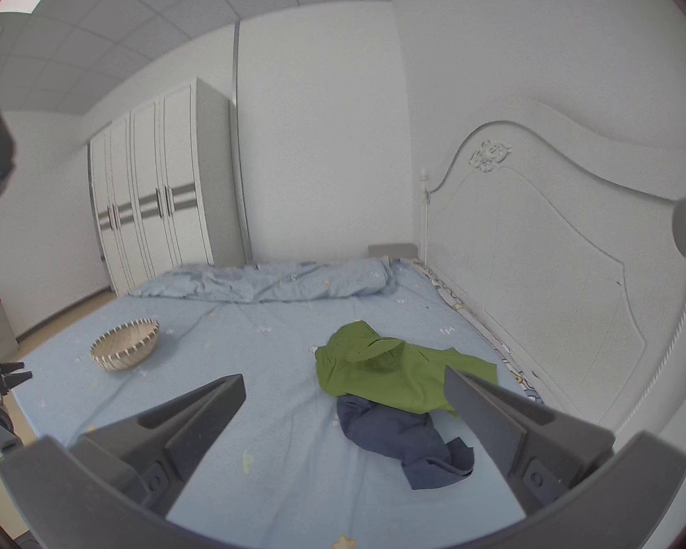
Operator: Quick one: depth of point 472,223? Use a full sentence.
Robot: Point 472,223 sits 709 millimeters from the camera.
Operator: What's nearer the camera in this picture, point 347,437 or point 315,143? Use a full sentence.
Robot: In this photo, of point 347,437 and point 315,143, the one closer to the camera is point 347,437.
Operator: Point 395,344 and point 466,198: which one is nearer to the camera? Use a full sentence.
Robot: In this photo, of point 395,344 and point 466,198, the one closer to the camera is point 395,344.
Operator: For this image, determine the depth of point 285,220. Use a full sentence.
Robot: From the viewpoint of this photo, point 285,220 is 1886 millimeters away.
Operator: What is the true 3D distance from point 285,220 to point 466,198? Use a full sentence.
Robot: distance from point 285,220 to point 466,198 is roughly 1541 millimeters
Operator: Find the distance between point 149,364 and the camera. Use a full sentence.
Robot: Point 149,364 appears at a camera distance of 501 millimeters.
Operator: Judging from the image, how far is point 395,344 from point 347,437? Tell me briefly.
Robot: Straight-line distance, point 395,344 to point 347,437: 198 millimeters.
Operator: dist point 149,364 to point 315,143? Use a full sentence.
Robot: The direct distance between point 149,364 and point 315,143 works out to 1861 millimeters.
